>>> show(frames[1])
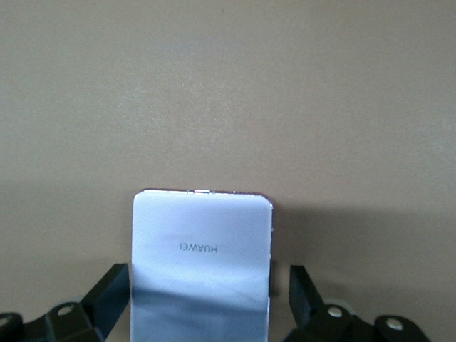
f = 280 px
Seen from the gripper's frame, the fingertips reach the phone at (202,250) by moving 3 millimeters to the left, 21 millimeters up and 19 millimeters back.
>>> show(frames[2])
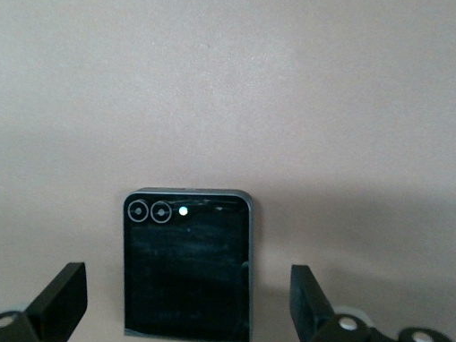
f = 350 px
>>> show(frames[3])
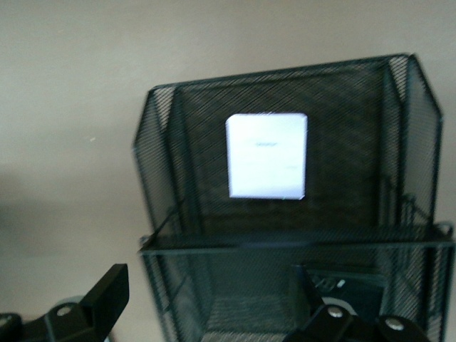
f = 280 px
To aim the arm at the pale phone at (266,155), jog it 47 millimeters to the right and 63 millimeters up.
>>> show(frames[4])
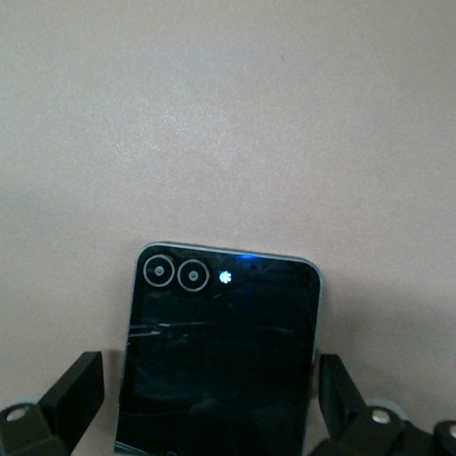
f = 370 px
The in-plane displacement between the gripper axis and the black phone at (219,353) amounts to 3 millimeters to the right and 17 millimeters up.
